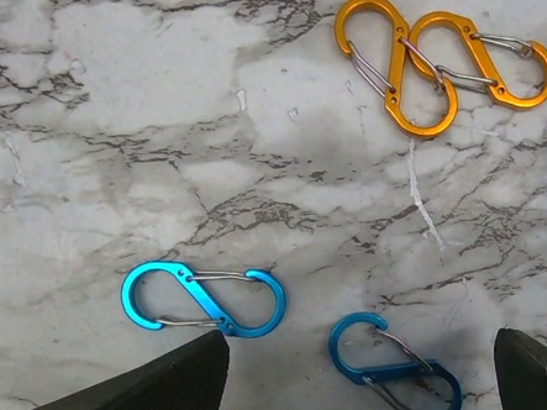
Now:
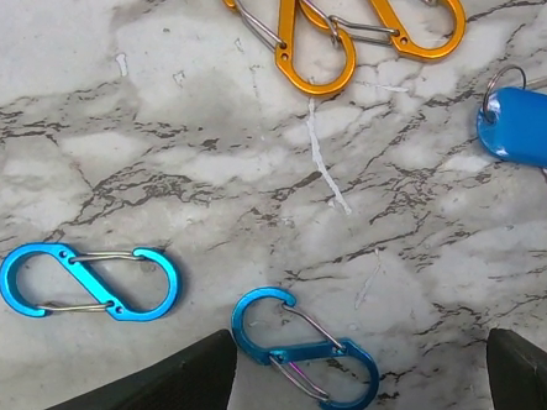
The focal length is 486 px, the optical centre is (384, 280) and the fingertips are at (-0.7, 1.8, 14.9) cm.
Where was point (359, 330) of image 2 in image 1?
[444, 352]
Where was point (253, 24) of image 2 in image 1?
[365, 68]
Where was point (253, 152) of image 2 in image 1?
[356, 185]
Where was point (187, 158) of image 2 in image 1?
[295, 188]
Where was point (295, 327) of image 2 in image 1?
[386, 348]
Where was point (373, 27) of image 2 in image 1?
[473, 77]
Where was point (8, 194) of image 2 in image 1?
[130, 214]
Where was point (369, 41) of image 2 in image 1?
[467, 88]
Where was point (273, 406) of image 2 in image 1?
out of view
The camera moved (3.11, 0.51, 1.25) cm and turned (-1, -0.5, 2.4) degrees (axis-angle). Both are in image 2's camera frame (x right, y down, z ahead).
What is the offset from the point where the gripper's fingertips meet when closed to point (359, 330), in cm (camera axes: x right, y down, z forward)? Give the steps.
Match in image 1: (444, 352)
Lens distortion: small
Without the rotation = (444, 352) rotated by (1, 0.5, -2.4) degrees = (451, 341)
Shift in x = 451 - 359 = 92 px
Pixels from centre = 451 - 384 = 67 px
Depth = (focal length * move right - pixels from centre * move ahead) / shift = (486 * 3.11 - 67 * 1.25) / 92 = (1511.46 - 83.75) / 92 = 1427.71 / 92 = 15.5 cm
Right of the camera = (x - centre x) * depth / focal length = (359 - 384) * 15.5 / 486 = -0.8 cm
Down from the camera = (y - centre y) * depth / focal length = (330 - 280) * 15.5 / 486 = 1.6 cm
From the fingertips = (right, down, depth) - fingertips = (-0.8, 1.6, 15.5) - (-0.7, 1.8, 14.9) = (-0.1, -0.2, 0.6) cm
Would closing now pinch that exact spot? maybe
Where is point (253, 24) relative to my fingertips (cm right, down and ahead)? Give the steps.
Match in image 1: (365, 68)
Lens distortion: small
Without the rotation = (365, 68) rotated by (1, 0.5, -2.4) degrees = (360, 59)
Shift in x = 360 - 253 = 107 px
Pixels from centre = 360 - 384 = -24 px
Depth = (focal length * move right - pixels from centre * move ahead) / shift = (486 * 3.11 - (-24) * 1.25) / 107 = (1511.46 - (-30)) / 107 = 1541.46 / 107 = 14.4 cm
Right of the camera = (x - centre x) * depth / focal length = (253 - 384) * 14.4 / 486 = -3.9 cm
Down from the camera = (y - centre y) * depth / focal length = (24 - 280) * 14.4 / 486 = -7.6 cm
From the fingertips = (right, down, depth) - fingertips = (-3.9, -7.6, 14.4) - (-0.7, 1.8, 14.9) = (-3.2, -9.4, -0.5) cm
Would closing now pinch that exact spot? no
